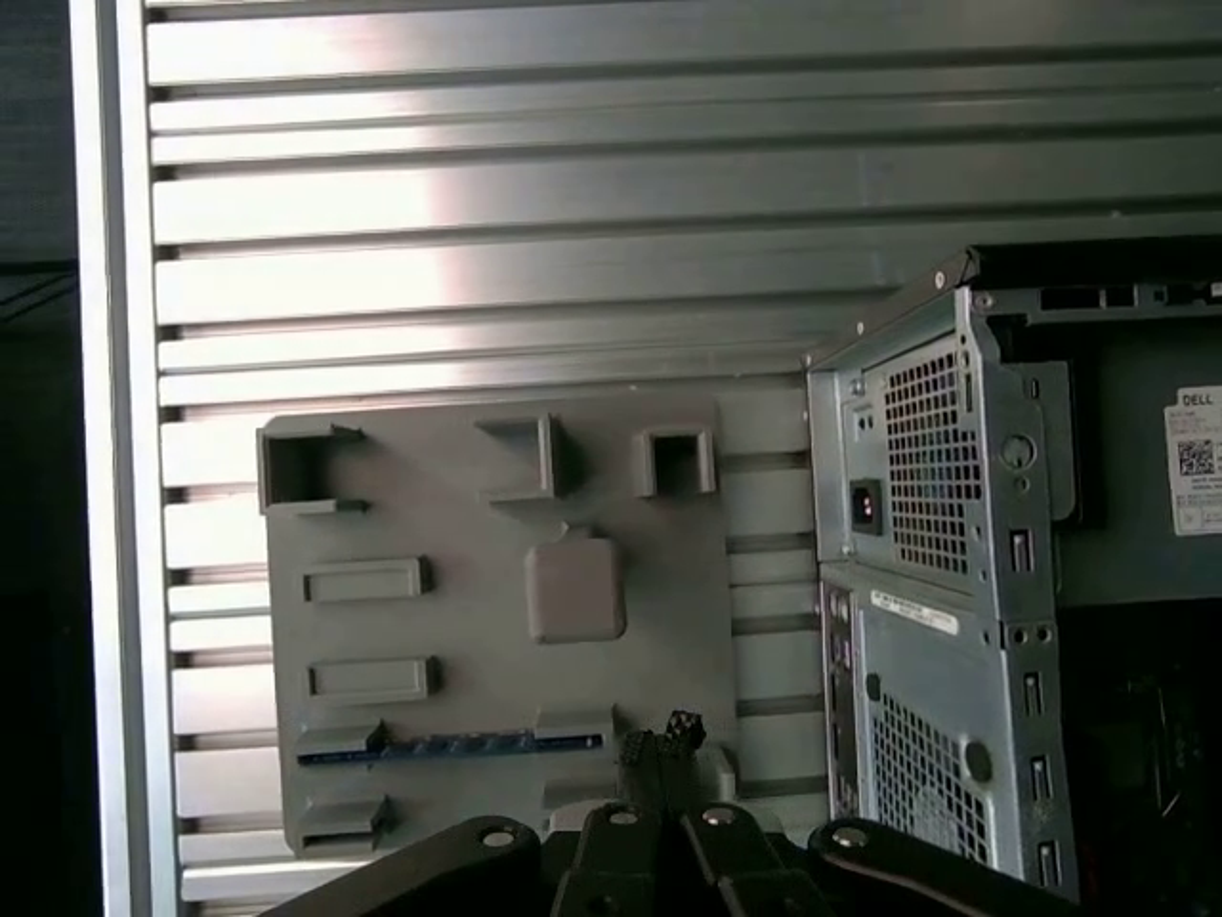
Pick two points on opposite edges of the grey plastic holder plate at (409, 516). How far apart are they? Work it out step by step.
Actual size ≈ 21.7 cm
Edges: (274, 635), (727, 603)
Size in the image = √((727 - 274)² + (635 - 603)²) = 454 px
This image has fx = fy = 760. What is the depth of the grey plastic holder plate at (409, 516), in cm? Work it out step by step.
Distance from the camera = focal length × actual size / size in the image = 760 × 21.7 / 454 = 36.3 cm
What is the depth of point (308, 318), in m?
0.37
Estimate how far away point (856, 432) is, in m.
0.34
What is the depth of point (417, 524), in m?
0.36
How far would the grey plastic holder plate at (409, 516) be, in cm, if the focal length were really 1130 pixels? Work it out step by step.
Distance from the camera = focal length × actual size / size in the image = 1130 × 21.7 / 454 = 54.0 cm
